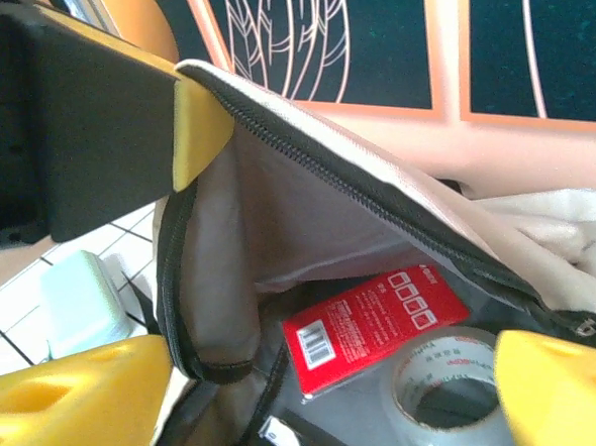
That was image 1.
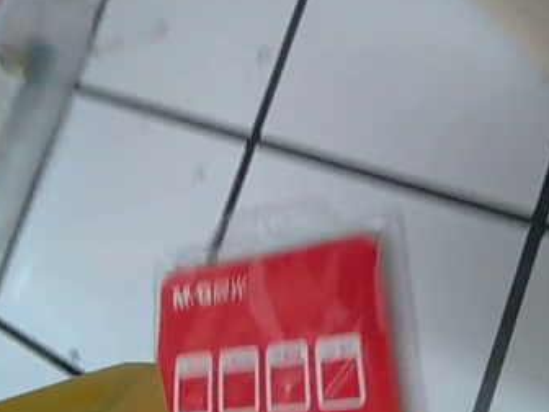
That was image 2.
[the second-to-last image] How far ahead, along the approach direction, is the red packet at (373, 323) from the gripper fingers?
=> 215 mm
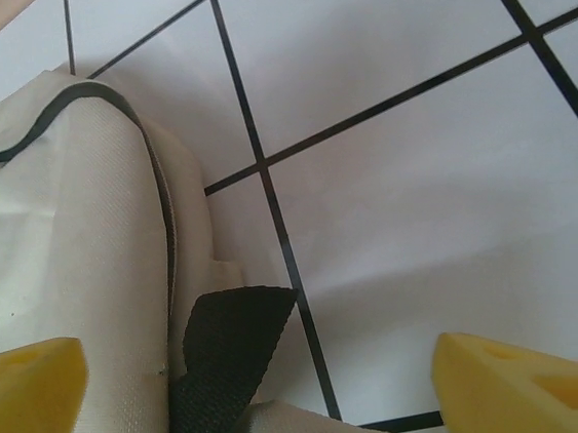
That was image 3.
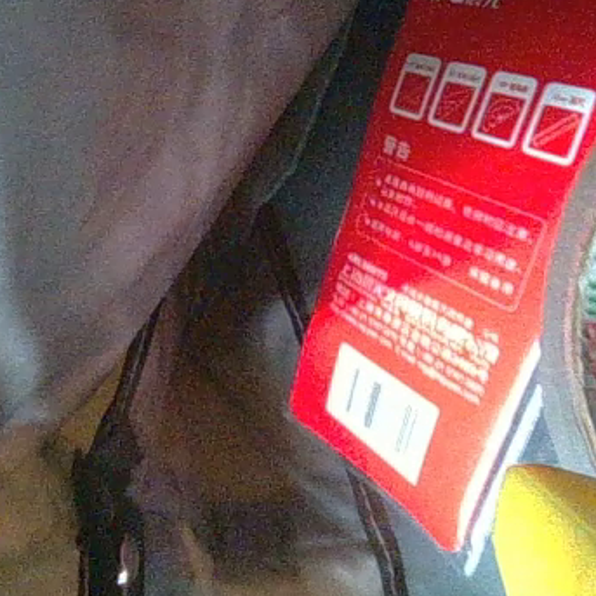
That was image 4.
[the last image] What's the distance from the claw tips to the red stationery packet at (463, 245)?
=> 123 mm
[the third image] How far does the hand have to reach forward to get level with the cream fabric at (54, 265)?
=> 64 mm
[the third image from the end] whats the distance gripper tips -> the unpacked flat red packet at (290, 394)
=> 99 mm
